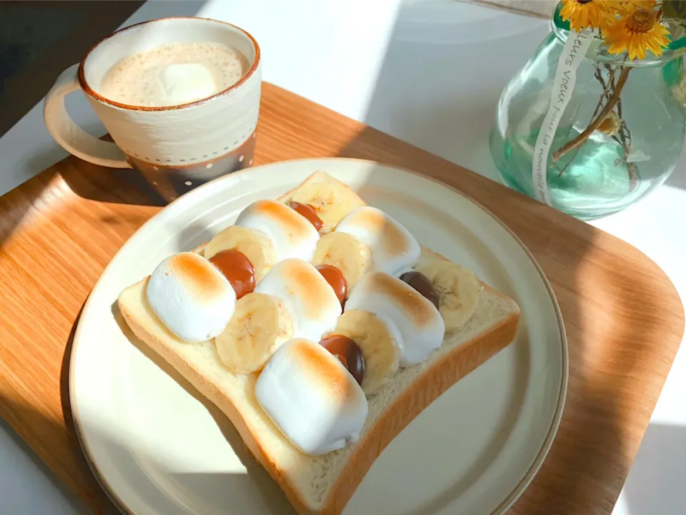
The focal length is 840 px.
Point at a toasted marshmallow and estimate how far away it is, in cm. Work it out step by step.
Pixel: (311, 397)
Endpoints: (274, 354), (349, 441)
Size in pixels = √((349 - 274)² + (441 - 354)²) = 115 px
Actual size ≈ 4.2 cm
Distance = focal length · actual size / size in pixels = 840 · 4.2 / 115 = 30.7 cm
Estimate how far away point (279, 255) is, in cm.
35.3
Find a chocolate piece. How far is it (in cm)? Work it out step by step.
Pixel: (346, 354)
Endpoints: (330, 336), (364, 375)
Size in pixels = √((364 - 330)² + (375 - 336)²) = 52 px
Actual size ≈ 2.0 cm
Distance = focal length · actual size / size in pixels = 840 · 2.0 / 52 = 32.3 cm
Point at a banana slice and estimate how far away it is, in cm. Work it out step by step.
Pixel: (371, 346)
Endpoints: (355, 310), (387, 380)
Size in pixels = √((387 - 355)² + (380 - 310)²) = 77 px
Actual size ≈ 3.0 cm
Distance = focal length · actual size / size in pixels = 840 · 3.0 / 77 = 32.7 cm
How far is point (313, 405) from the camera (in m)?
0.30
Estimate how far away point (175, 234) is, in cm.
38.2
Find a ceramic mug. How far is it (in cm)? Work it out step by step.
Pixel: (163, 129)
Endpoints: (45, 109), (257, 111)
Size in pixels = √((257 - 45)² + (111 - 109)²) = 212 px
Actual size ≈ 9.6 cm
Distance = focal length · actual size / size in pixels = 840 · 9.6 / 212 = 38.0 cm
